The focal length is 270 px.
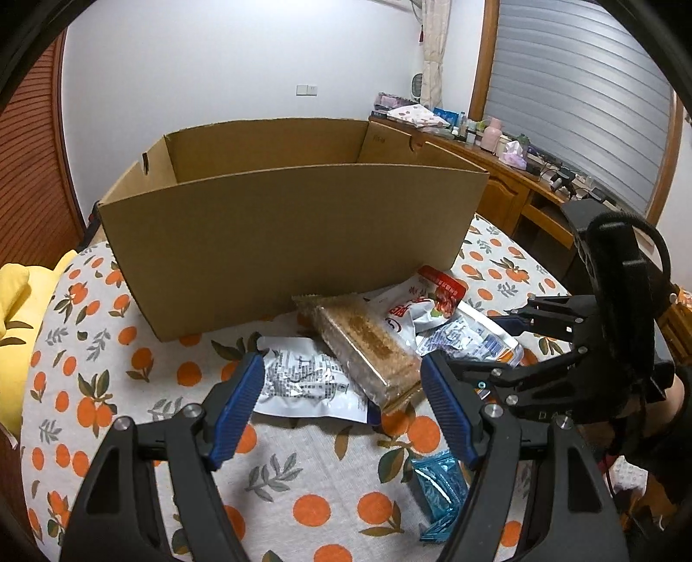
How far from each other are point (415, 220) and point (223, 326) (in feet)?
0.58

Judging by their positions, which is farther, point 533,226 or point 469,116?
point 469,116

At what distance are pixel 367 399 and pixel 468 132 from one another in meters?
1.96

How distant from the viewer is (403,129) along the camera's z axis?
168.7 cm

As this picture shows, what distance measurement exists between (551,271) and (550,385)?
1.41 metres

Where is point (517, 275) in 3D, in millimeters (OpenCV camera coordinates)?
(238, -16, 310)

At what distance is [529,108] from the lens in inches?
44.31

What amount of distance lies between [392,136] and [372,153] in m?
0.05

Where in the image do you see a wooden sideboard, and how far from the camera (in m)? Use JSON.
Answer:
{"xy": [510, 182], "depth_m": 1.103}

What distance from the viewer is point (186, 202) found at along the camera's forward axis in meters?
0.12

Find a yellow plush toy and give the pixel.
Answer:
(17, 320)

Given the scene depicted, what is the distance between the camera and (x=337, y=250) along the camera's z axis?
7.61 inches

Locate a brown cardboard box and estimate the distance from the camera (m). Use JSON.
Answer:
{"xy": [294, 242], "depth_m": 0.172}

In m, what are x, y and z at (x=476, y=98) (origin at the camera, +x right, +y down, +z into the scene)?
(0.971, -1.383, 1.404)

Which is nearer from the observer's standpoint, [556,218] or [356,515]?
[356,515]

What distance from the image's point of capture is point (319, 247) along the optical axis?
18.4 cm

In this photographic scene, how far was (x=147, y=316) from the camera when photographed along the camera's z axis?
0.505 ft

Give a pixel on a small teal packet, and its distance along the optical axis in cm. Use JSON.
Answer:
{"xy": [437, 484], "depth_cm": 11.2}

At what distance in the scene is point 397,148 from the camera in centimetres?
31.4

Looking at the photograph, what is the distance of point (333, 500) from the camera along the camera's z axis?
11.6 centimetres

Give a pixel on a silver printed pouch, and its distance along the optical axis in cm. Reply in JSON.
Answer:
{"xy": [303, 381], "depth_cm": 15.6}

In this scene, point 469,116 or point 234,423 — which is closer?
point 234,423

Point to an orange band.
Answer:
(508, 356)
